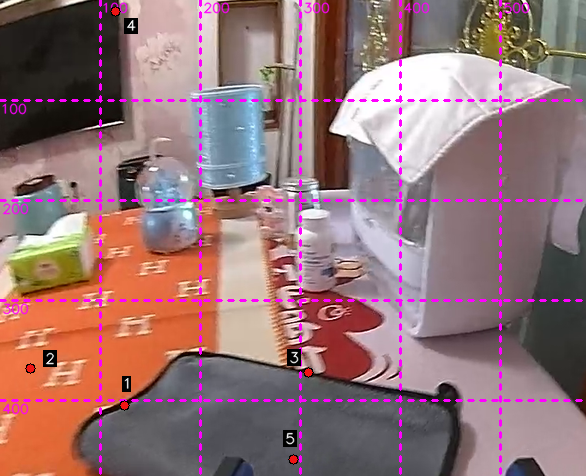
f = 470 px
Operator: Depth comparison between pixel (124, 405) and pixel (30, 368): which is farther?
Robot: pixel (30, 368)
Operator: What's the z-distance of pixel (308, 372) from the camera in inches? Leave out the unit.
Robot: 17.4
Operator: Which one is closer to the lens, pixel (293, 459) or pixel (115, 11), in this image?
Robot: pixel (293, 459)
